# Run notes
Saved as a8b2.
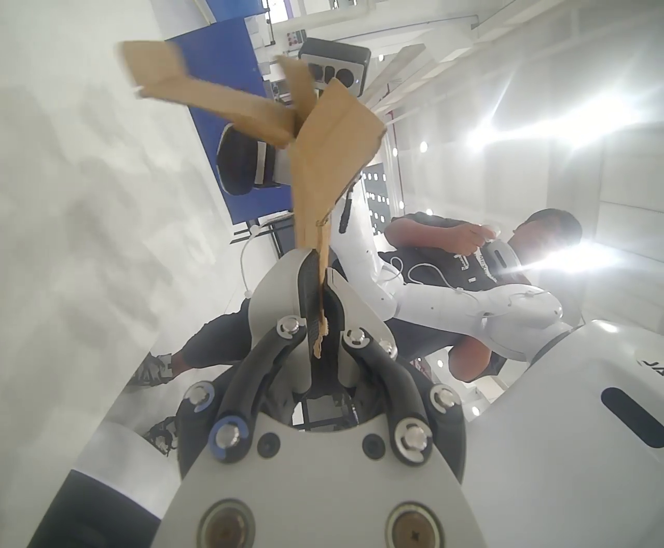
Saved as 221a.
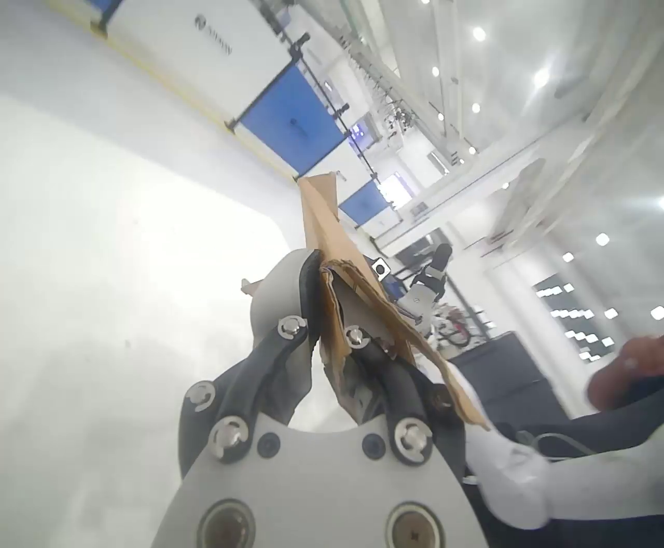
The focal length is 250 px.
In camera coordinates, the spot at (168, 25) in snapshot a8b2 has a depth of two hundred twenty-one centimetres.
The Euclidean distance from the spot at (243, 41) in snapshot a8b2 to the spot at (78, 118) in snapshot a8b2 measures forty-six centimetres.
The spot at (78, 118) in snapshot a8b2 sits nineteen centimetres from the camera.
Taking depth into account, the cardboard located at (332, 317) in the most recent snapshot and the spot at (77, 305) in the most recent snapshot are thirty-two centimetres apart.
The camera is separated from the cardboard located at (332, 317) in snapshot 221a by eleven centimetres.
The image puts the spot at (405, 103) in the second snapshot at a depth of five hundred eighty-nine centimetres.
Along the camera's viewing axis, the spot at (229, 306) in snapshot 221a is forty-six centimetres out.
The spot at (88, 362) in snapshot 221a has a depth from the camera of twenty-four centimetres.
